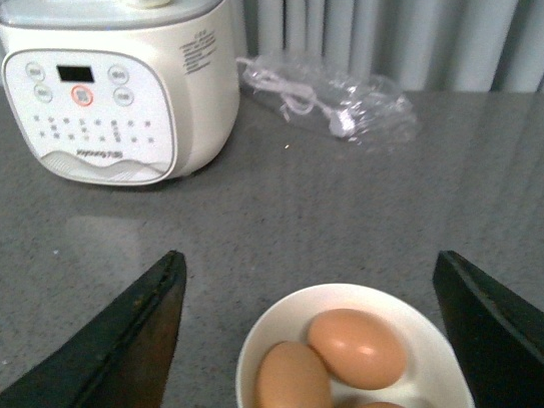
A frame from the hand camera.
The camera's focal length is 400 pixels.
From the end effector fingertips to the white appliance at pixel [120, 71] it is 28 centimeters.
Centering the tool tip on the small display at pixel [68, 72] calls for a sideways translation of 18 centimeters left.
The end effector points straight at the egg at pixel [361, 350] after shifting 4 centimeters right and 13 centimeters down.
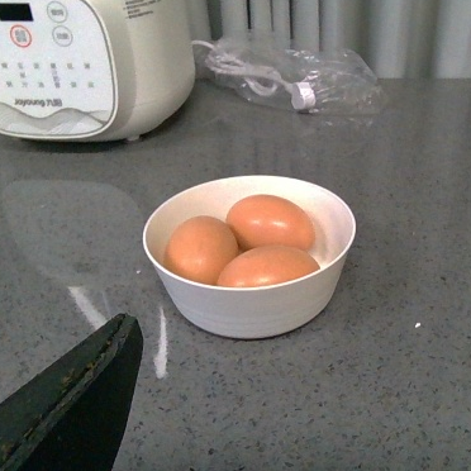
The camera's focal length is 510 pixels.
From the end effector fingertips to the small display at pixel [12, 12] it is 44 centimeters.
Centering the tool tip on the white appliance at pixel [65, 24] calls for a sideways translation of 20 centimeters left.
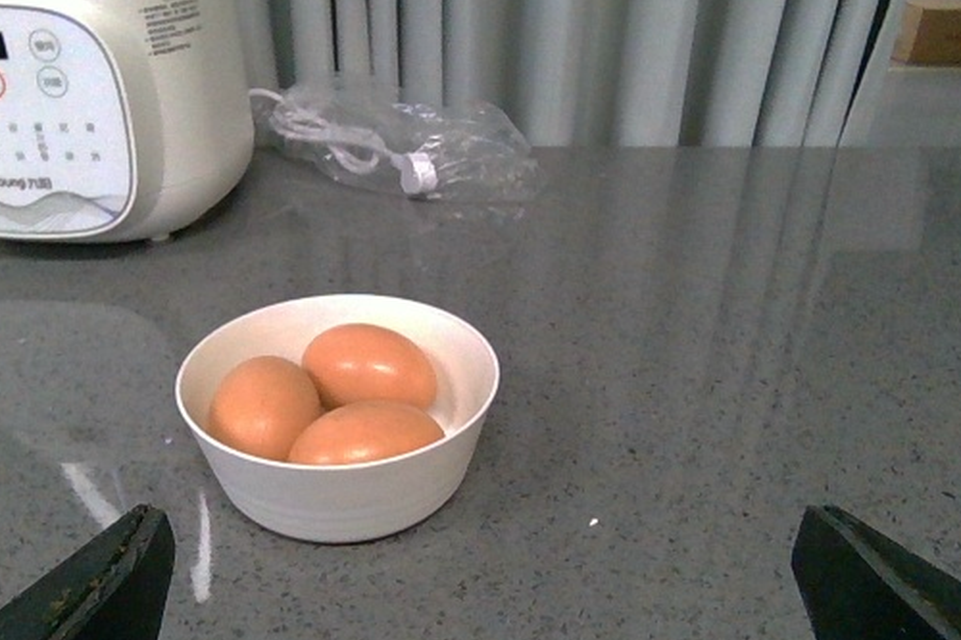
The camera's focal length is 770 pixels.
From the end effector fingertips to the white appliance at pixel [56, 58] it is 42 centimeters.
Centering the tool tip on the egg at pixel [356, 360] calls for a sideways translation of 3 centimeters left.
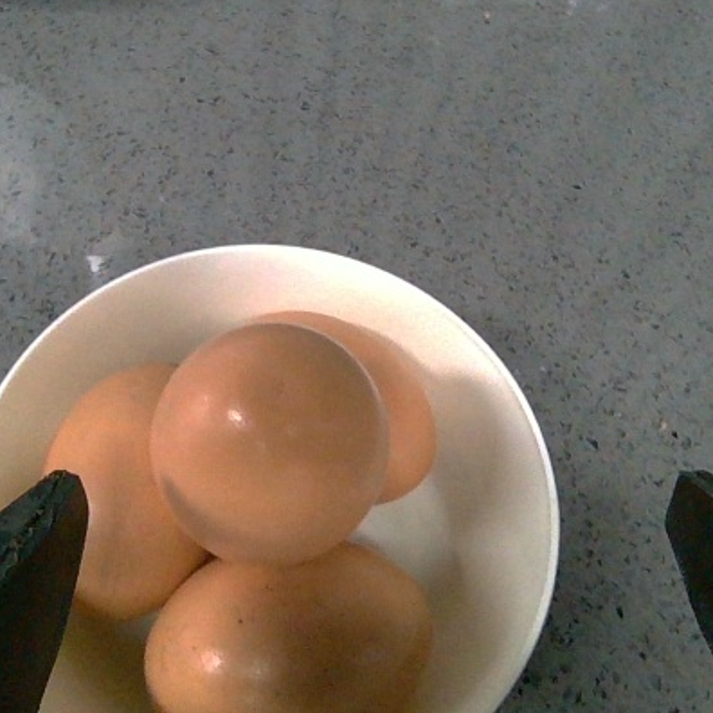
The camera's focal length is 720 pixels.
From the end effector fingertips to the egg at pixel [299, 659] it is 4 centimeters.
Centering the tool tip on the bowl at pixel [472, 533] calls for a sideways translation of 3 centimeters right.
